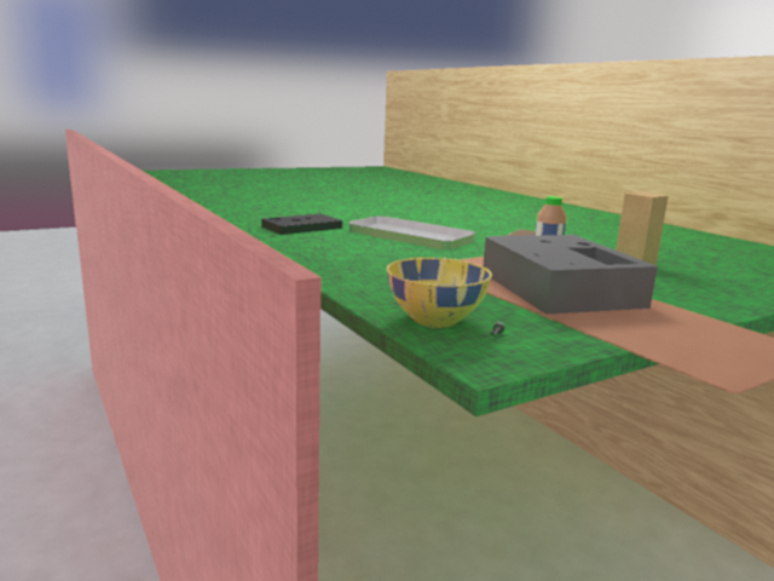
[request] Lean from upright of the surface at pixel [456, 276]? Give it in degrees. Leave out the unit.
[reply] 20
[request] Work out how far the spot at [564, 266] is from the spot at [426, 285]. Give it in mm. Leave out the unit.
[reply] 226
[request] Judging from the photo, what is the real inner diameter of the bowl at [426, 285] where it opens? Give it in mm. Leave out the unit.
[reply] 127
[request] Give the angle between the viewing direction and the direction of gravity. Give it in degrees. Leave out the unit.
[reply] 73
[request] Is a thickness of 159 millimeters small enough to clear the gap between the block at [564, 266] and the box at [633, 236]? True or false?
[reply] False
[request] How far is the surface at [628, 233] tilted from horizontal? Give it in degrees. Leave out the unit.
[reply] 90
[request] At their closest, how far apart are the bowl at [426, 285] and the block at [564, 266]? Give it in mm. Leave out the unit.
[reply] 90
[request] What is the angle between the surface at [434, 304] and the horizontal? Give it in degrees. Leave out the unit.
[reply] 66
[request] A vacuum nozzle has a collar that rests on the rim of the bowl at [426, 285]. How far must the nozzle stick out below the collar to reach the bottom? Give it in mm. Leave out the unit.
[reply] 62
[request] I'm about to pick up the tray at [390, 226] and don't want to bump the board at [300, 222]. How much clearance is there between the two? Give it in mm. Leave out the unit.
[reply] 20
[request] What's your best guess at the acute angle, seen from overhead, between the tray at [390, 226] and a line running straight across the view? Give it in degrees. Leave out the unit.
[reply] 35
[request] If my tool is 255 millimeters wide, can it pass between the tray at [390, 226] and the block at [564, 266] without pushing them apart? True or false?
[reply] False
